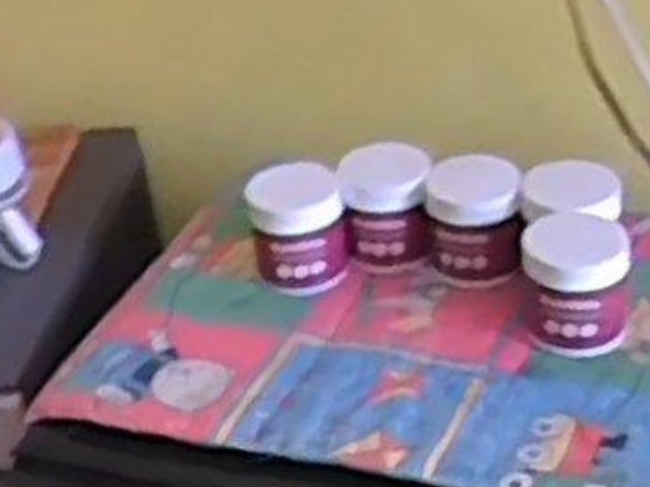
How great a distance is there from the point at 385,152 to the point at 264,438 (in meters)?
0.262

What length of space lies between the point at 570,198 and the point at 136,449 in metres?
0.351

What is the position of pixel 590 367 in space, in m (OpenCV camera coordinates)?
(0.182, 0.085, 0.932)

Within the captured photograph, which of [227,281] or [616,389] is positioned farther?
[227,281]

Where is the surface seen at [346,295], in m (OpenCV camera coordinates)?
(0.017, 0.039, 1.023)

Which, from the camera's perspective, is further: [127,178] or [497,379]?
[127,178]

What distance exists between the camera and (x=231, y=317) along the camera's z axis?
103.9 cm

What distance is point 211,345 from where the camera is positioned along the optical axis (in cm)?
99.8

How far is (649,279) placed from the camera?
995 millimetres

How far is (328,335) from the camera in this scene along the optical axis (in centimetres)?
100.8

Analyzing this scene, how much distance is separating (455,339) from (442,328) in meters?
0.015

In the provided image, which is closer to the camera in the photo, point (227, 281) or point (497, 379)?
point (497, 379)

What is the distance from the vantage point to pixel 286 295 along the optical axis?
1030mm

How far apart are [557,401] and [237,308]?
0.874ft

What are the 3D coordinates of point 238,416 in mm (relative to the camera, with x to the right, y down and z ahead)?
(-57, 116, 918)

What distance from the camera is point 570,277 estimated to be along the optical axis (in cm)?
91.8

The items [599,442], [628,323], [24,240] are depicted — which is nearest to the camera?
[599,442]

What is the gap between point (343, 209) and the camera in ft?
3.335

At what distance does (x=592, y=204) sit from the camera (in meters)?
0.970

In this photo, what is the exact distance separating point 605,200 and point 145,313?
0.348 m

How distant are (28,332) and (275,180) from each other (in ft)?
0.978

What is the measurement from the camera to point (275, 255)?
1.022m

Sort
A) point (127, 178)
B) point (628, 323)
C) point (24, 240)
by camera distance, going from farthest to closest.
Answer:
1. point (127, 178)
2. point (24, 240)
3. point (628, 323)
